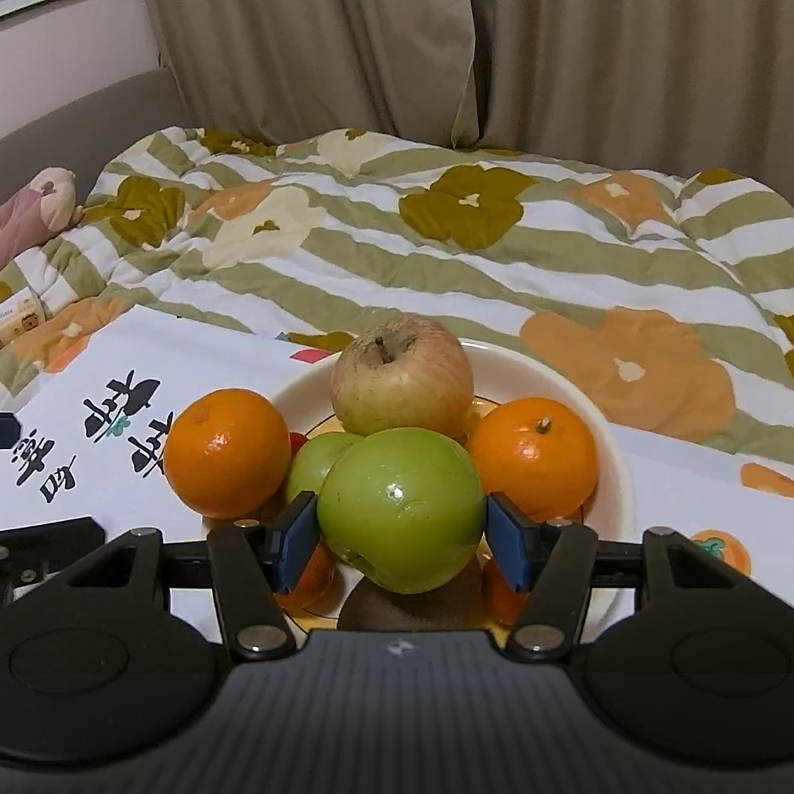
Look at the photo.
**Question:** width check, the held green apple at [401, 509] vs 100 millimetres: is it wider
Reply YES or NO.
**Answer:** NO

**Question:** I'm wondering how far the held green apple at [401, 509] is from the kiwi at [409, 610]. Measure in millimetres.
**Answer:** 65 millimetres

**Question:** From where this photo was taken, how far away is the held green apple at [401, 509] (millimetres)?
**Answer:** 118 millimetres

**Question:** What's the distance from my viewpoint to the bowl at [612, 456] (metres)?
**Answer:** 0.203 metres

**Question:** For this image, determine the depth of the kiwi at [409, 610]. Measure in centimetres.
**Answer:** 15.9 centimetres

